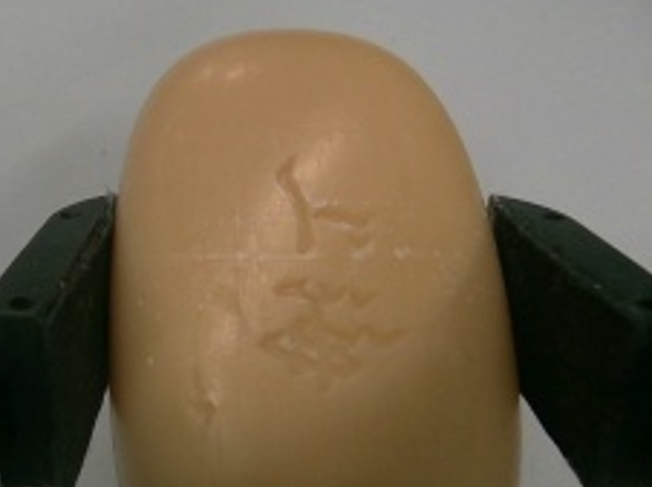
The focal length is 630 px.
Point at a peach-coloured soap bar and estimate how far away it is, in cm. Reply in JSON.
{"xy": [315, 378], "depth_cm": 7.3}
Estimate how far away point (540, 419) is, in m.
0.081
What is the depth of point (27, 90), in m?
0.179
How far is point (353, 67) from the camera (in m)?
0.094
